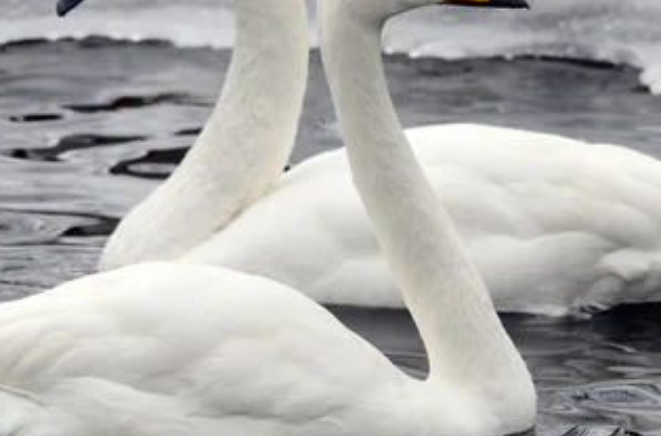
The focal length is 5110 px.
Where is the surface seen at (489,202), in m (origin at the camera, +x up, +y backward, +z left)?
(0.05, -15.68, -0.49)

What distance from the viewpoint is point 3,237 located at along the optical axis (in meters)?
16.7

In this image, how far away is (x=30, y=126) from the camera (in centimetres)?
2011

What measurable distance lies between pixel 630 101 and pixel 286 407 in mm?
8812

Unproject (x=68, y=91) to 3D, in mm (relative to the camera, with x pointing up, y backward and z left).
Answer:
(536, -21563, 1108)

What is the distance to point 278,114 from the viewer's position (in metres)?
16.9

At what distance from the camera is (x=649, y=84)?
2104 cm

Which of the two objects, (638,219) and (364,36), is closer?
(364,36)

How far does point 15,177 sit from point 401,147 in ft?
17.2

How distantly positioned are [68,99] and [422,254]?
26.9 ft

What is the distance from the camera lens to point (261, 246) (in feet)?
51.7

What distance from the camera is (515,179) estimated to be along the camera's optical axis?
15.8 metres

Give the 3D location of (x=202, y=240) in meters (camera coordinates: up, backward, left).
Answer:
(-0.07, -16.37, 0.41)

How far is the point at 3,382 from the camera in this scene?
1204 cm

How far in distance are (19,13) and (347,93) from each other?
1038cm

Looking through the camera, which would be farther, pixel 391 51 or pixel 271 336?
pixel 391 51

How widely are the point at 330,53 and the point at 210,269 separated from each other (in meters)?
0.98

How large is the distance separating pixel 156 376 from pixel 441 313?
1.14m

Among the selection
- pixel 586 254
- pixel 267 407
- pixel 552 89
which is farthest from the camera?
pixel 552 89

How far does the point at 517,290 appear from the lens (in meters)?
15.5

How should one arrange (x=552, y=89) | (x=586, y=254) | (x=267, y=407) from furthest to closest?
(x=552, y=89), (x=586, y=254), (x=267, y=407)

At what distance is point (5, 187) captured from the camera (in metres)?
18.1

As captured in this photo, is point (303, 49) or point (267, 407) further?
point (303, 49)
